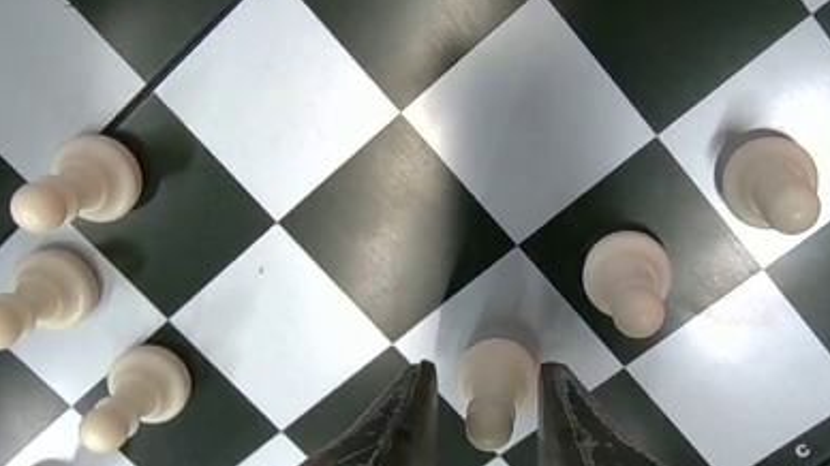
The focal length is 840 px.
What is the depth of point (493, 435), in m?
0.144
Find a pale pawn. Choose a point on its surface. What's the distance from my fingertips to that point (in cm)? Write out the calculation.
Where the fingertips would meet: pixel (487, 381), depth ≈ 14.9 cm
Pale pawn: pixel (93, 184), depth ≈ 14.4 cm
Forward = object depth - fingertip depth = 14.4 - 14.9 = -0.5 cm
Right of the fingertips ≈ -6.8 cm
Down from the fingertips ≈ -3.4 cm
Distance = √(forward² + right² + down²) = √((-0.5)² + (-6.8)² + (-3.4)²) = 7.6 cm
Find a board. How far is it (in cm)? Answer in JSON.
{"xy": [420, 26], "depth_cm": 14.1}
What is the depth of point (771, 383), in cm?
15.9
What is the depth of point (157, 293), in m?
0.161
